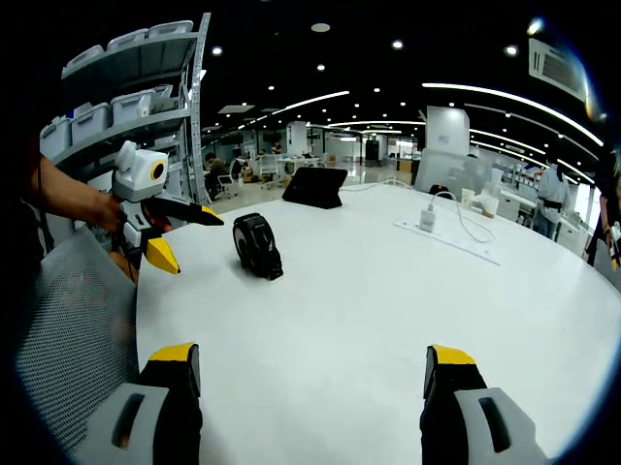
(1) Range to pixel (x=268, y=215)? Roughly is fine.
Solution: about 585 mm
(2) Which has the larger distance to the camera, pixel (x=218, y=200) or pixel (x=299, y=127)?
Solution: pixel (x=299, y=127)
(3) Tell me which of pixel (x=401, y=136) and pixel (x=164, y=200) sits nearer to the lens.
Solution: pixel (x=164, y=200)
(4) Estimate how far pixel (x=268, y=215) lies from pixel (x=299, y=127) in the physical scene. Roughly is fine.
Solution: about 5553 mm
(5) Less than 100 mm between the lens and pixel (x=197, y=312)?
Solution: no
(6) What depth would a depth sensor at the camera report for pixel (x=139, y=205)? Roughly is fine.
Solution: about 192 mm
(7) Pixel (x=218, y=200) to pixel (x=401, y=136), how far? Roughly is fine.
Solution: about 5009 mm
